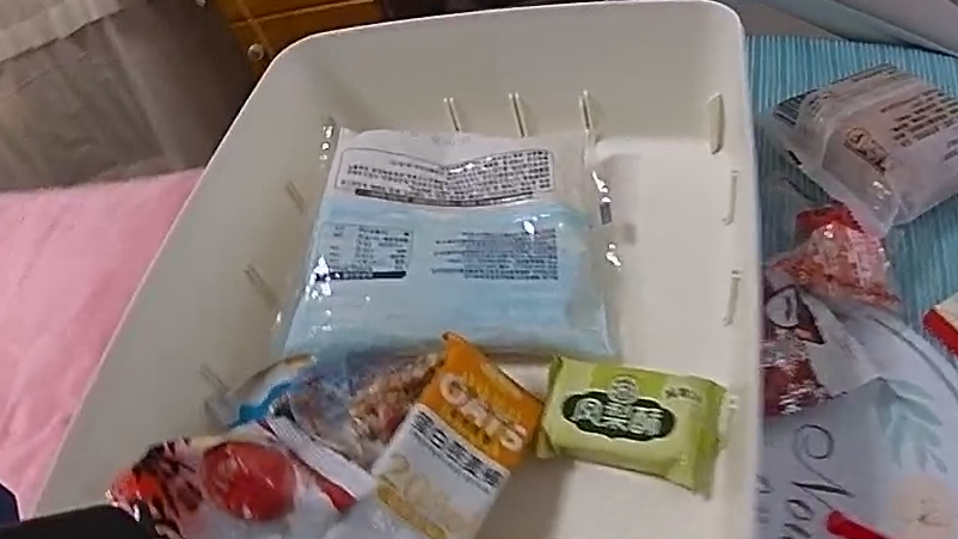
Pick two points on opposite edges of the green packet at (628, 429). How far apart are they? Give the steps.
True size ≈ 4.2 cm
Opposite edges: (619, 469), (644, 368)
Apparent size = √((644 - 619)² + (469 - 368)²) = 104 px
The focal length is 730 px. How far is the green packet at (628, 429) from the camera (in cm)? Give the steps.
Distance from the camera = focal length × true size / apparent size = 730 × 4.2 / 104 = 29.5 cm
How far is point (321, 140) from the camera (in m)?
0.41
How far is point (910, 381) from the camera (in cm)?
26.6
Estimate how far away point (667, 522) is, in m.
0.27
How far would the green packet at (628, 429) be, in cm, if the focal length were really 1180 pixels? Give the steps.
Distance from the camera = focal length × true size / apparent size = 1180 × 4.2 / 104 = 47.7 cm
